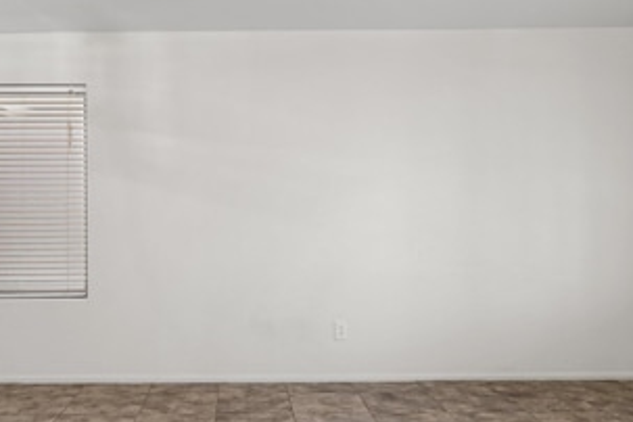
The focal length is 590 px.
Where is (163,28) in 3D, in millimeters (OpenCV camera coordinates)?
(-1181, -1391, 4424)

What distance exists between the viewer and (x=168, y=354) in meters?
4.40

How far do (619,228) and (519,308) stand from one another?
0.98m

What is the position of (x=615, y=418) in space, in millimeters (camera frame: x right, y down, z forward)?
(1841, 1316, 3937)

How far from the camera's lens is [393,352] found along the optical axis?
4657 mm

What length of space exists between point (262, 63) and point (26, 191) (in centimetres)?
209

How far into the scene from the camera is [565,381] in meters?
4.79

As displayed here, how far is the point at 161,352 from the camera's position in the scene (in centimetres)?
439

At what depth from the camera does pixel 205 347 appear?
4.45m

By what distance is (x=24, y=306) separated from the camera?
424cm

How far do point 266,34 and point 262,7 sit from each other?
0.35m

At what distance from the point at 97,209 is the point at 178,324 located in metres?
1.09

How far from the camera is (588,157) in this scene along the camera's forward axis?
4923 mm

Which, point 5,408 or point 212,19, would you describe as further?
point 212,19

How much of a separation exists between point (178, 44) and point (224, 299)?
2.01 m

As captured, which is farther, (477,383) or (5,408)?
(477,383)

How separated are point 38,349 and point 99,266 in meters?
0.80

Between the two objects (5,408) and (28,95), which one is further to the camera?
(28,95)

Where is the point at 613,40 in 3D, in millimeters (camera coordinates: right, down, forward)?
(2240, -1300, 4975)

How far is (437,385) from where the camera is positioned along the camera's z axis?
4562 mm

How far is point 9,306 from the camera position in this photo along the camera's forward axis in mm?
4215
